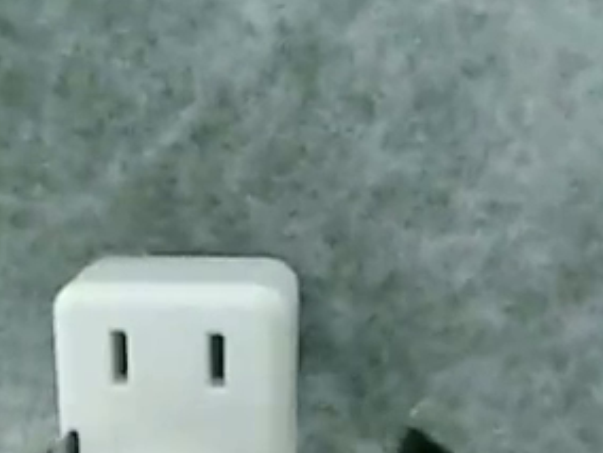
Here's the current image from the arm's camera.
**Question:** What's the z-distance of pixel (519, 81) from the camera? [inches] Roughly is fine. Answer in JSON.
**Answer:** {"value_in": 5}

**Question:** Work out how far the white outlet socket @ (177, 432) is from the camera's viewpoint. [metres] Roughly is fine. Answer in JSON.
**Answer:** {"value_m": 0.13}

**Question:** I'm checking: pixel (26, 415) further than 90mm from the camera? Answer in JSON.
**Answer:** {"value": true}

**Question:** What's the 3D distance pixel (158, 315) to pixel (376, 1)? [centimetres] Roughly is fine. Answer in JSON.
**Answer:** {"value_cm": 5}

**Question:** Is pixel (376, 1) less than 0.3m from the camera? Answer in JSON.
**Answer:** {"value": true}

